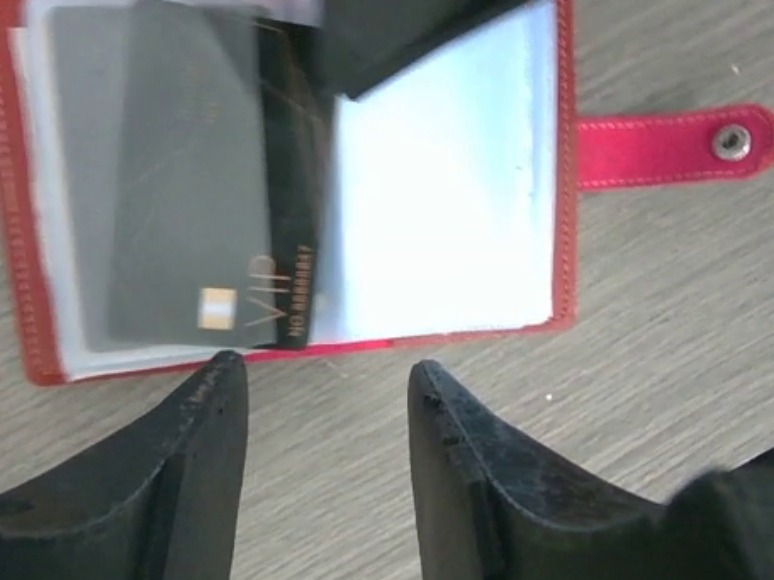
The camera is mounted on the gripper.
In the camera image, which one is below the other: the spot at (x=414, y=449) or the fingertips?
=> the spot at (x=414, y=449)
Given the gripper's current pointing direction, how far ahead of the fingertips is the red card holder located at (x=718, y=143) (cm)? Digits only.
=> 9.3
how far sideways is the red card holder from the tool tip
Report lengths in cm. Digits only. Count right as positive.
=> 11.9
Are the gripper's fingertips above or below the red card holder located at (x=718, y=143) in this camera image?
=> below
